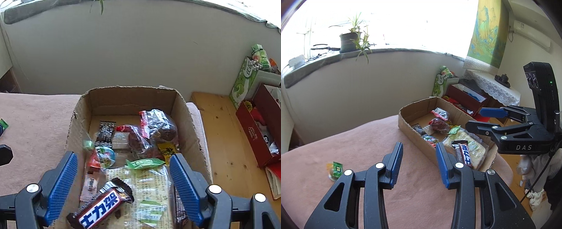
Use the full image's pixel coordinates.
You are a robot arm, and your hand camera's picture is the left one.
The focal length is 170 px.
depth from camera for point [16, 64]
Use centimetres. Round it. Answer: 69 cm.
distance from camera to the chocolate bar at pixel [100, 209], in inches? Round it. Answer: 6 in.
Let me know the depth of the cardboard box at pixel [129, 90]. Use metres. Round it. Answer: 0.29 m.
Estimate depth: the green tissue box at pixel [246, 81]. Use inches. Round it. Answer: 26 in.
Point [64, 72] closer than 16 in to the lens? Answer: No.
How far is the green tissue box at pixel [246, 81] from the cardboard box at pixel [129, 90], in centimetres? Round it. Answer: 63 cm.
